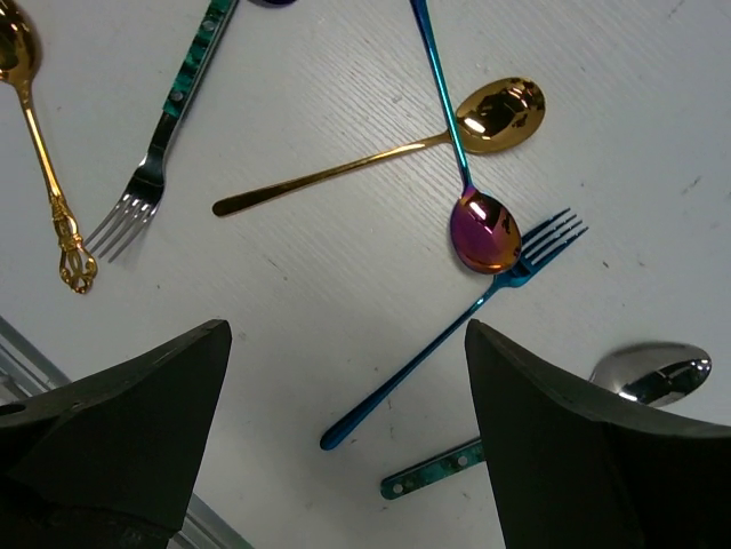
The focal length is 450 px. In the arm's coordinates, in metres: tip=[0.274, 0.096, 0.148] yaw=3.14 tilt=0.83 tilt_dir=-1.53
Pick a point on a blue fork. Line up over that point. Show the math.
Blue fork: pixel (560, 231)
Spot straight below the gripper: (367, 295)
Gap right in the image ≈ 0.120 m
Gap up in the image ≈ 0.041 m
Image right, in the arm's axes = (cos(yaw), sin(yaw)) = (cos(3.14), sin(3.14)) = (-1.000, 0.002)
Image up, in the arm's axes = (-sin(yaw), cos(yaw)) = (-0.002, -1.000)
Move = gap right × image right + gap up × image up = 0.120 × (-1.000, 0.002) + 0.041 × (-0.002, -1.000) = (-0.120, -0.041) m
Goal = tip + move = (0.274, 0.096) + (-0.120, -0.041) = (0.154, 0.055) m
Distance to move = √((-0.120)² + (-0.041)²) = 0.127 m
Lined up before the move (within 0.02 m)? 0.127 ≥ 0.02, so no
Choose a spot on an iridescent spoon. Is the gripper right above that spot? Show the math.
Iridescent spoon: pixel (486, 235)
Spot straight below the gripper: (367, 295)
Gap right in the image ≈ 0.069 m
Gap up in the image ≈ 0.037 m
Image right, in the arm's axes = (cos(yaw), sin(yaw)) = (cos(3.14), sin(3.14)) = (-1.000, 0.002)
Image up, in the arm's axes = (-sin(yaw), cos(yaw)) = (-0.002, -1.000)
Move = gap right × image right + gap up × image up = 0.069 × (-1.000, 0.002) + 0.037 × (-0.002, -1.000) = (-0.069, -0.037) m
Goal = tip + move = (0.274, 0.096) + (-0.069, -0.037) = (0.205, 0.059) m
Distance to move = √((-0.069)² + (-0.037)²) = 0.078 m
Lined up (within 0.02 m)? 0.078 ≥ 0.02, so no
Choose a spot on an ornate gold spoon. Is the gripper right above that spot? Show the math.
Ornate gold spoon: pixel (77, 273)
Spot straight below the gripper: (367, 295)
Gap right in the image ≈ -0.194 m
Gap up in the image ≈ 0.013 m
Image right, in the arm's axes = (cos(yaw), sin(yaw)) = (cos(3.14), sin(3.14)) = (-1.000, 0.002)
Image up, in the arm's axes = (-sin(yaw), cos(yaw)) = (-0.002, -1.000)
Move = gap right × image right + gap up × image up = -0.194 × (-1.000, 0.002) + 0.013 × (-0.002, -1.000) = (0.194, -0.013) m
Goal = tip + move = (0.274, 0.096) + (0.194, -0.013) = (0.468, 0.083) m
Distance to move = √(0.194² + (-0.013)²) = 0.194 m
Lined up (within 0.02 m)? 0.194 ≥ 0.02, so no
